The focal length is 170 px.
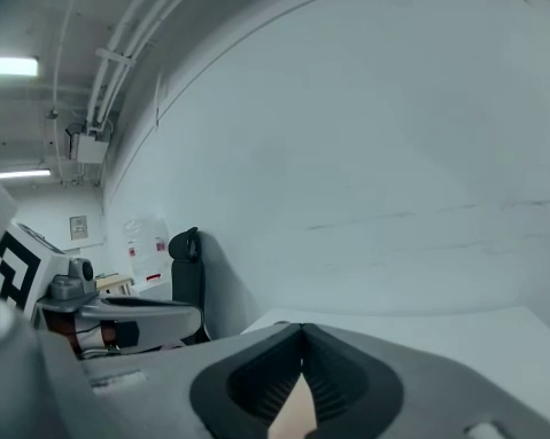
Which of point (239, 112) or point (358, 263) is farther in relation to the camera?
point (239, 112)

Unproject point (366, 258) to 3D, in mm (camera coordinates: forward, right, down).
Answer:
(472, 280, 118)

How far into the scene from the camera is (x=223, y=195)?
2.692 ft

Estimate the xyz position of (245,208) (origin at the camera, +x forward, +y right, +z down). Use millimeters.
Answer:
(744, -128, -49)

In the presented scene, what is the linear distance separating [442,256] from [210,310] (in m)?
1.161

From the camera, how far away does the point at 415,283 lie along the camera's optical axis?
38.4cm

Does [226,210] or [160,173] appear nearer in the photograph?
[226,210]

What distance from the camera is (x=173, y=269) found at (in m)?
0.976

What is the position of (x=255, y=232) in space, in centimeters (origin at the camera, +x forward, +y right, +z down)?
(71.6, -8.1, 5.2)

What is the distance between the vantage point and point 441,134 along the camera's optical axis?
33.3cm

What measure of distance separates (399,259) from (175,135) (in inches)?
57.72

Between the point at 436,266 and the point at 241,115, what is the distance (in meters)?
0.950

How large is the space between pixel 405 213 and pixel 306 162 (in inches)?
14.27

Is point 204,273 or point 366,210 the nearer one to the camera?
point 366,210

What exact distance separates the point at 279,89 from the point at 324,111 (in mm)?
241

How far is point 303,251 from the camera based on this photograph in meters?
0.595

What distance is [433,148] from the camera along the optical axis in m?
0.351

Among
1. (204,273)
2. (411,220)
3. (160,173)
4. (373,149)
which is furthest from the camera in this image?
(160,173)

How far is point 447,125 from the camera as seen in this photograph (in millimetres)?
320

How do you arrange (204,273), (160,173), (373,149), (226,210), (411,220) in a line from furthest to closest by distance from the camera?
(160,173) > (226,210) > (204,273) > (373,149) > (411,220)

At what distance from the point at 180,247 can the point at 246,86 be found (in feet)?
2.754

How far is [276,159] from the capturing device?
648 mm

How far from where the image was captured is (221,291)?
0.880 m
